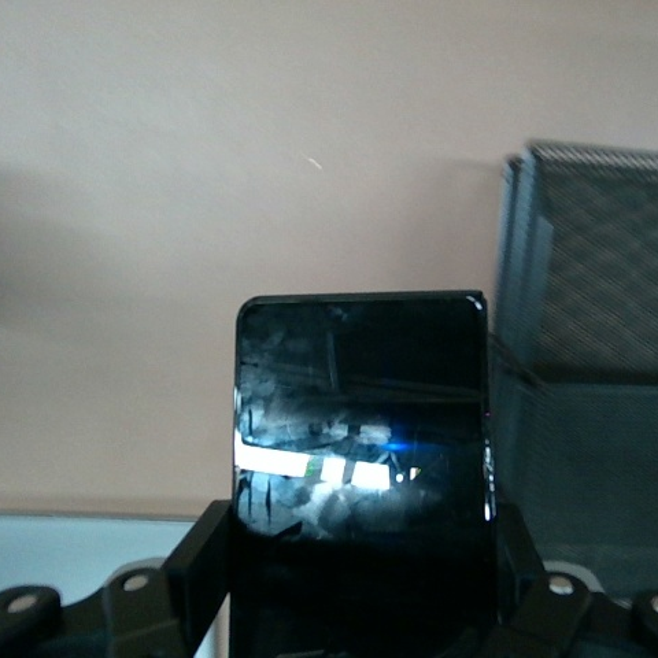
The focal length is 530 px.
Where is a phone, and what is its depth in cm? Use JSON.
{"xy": [365, 492], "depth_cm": 14.2}
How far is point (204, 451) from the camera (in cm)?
43.2
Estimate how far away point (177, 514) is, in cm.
43.9
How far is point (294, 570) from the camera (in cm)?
14.1
